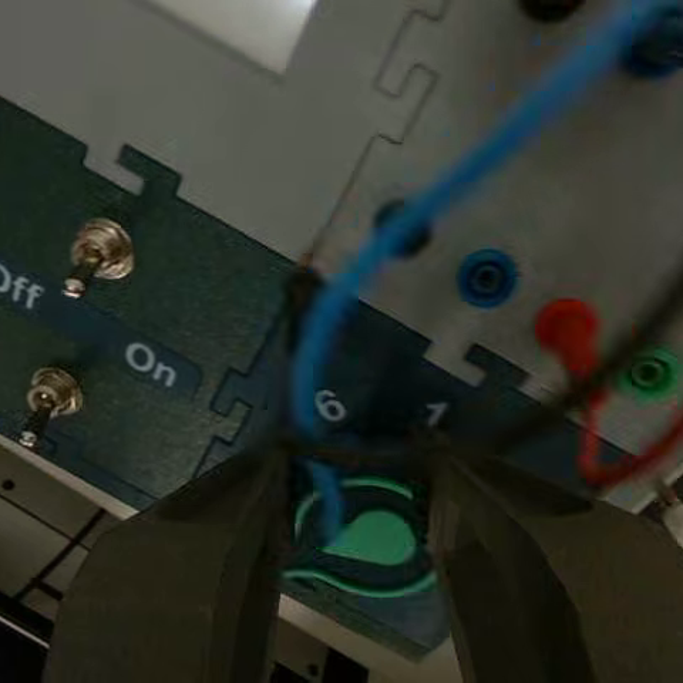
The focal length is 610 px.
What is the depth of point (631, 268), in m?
0.137
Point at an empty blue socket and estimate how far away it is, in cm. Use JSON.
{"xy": [487, 276], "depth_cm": 14.4}
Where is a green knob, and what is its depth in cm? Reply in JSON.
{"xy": [369, 541], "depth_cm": 16.1}
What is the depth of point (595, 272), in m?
0.139
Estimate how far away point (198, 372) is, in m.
0.175
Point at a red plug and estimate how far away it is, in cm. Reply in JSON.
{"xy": [565, 323], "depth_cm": 14.2}
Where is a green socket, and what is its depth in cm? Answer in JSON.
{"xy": [650, 373], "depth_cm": 14.6}
